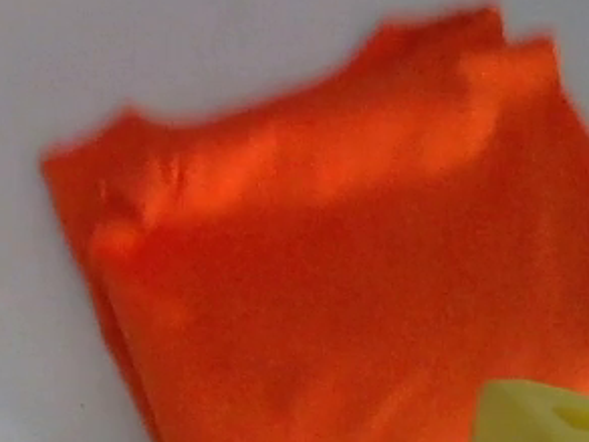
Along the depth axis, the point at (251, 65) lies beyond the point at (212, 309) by 69 mm.
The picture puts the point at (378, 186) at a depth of 360 mm.
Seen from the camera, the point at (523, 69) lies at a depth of 391 mm.
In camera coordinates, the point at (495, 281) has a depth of 359 mm.
